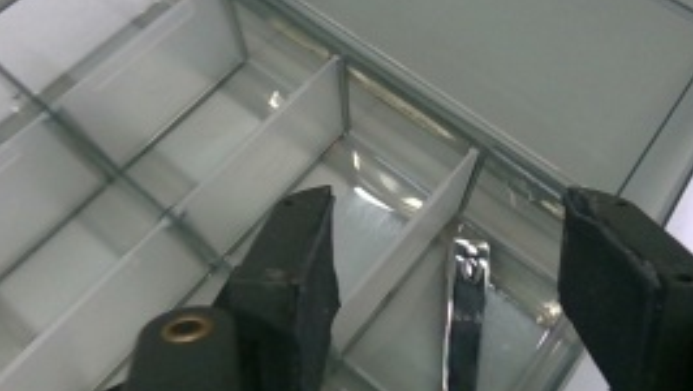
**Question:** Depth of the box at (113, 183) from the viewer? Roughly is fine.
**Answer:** about 194 millimeters

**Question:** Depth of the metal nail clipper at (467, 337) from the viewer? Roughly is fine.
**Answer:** about 161 millimeters

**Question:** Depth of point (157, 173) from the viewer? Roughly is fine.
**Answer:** about 195 millimeters

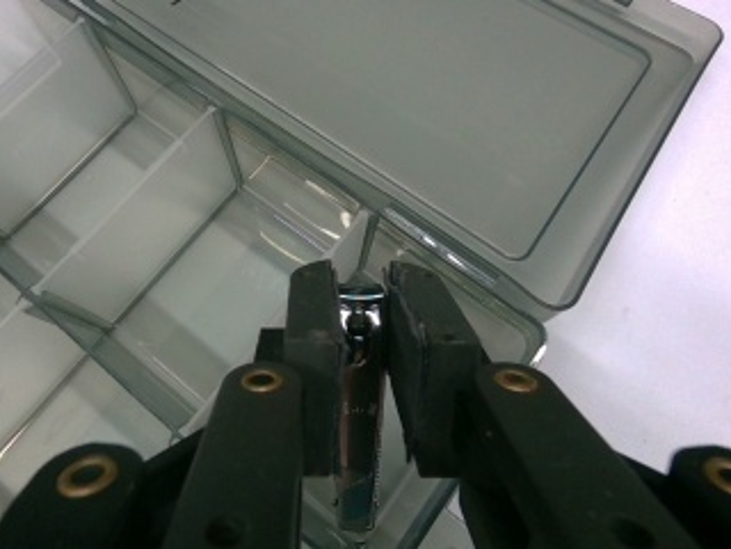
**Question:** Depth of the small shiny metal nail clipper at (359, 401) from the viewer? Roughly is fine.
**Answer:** about 90 millimeters

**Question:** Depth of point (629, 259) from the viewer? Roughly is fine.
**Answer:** about 164 millimeters

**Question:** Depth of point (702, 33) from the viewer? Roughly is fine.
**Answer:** about 184 millimeters

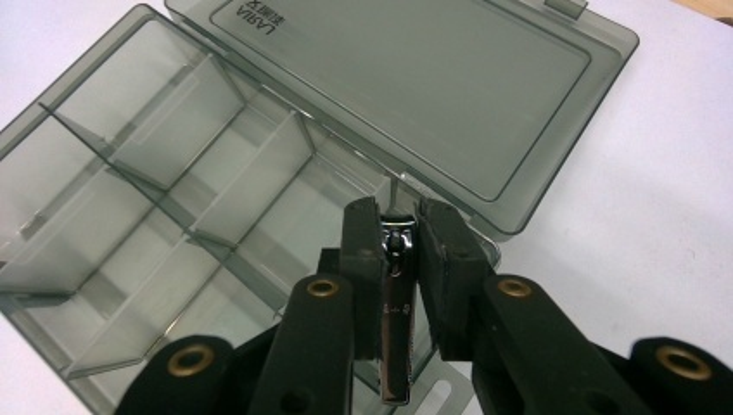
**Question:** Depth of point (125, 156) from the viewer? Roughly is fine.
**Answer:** about 155 millimeters

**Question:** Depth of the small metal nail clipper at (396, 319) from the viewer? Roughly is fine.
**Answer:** about 93 millimeters

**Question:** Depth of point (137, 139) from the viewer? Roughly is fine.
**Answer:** about 155 millimeters

